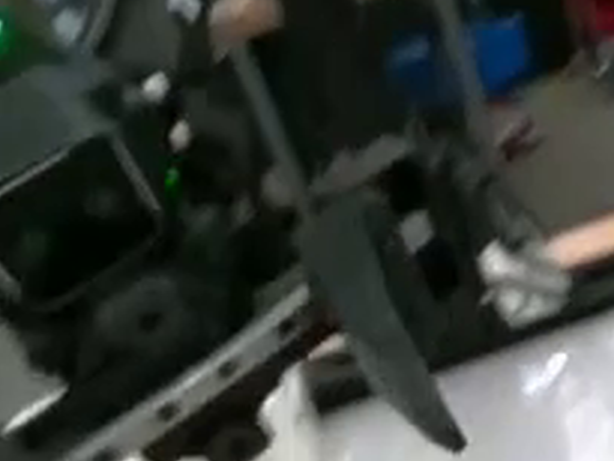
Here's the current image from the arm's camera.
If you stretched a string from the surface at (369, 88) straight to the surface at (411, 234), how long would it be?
34.7 cm
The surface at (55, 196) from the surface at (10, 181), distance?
1.1 cm
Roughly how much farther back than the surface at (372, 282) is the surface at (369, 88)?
37.3 cm
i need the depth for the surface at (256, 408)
30.2 cm
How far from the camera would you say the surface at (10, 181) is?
26.5 cm
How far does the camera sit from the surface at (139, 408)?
28.0 cm
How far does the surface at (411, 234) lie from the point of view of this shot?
30.2 cm
